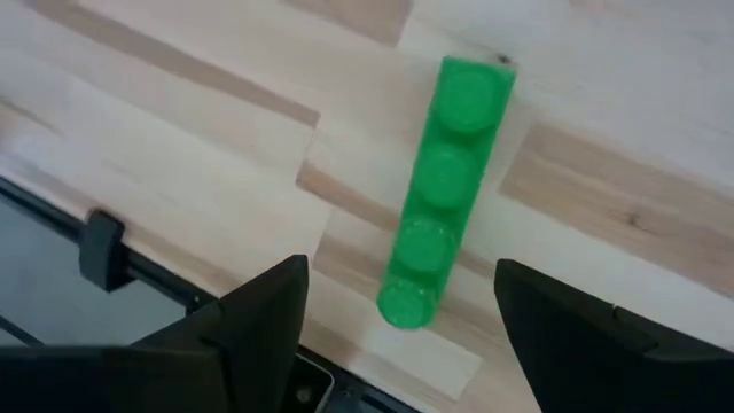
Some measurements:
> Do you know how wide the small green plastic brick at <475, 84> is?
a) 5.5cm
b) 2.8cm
b
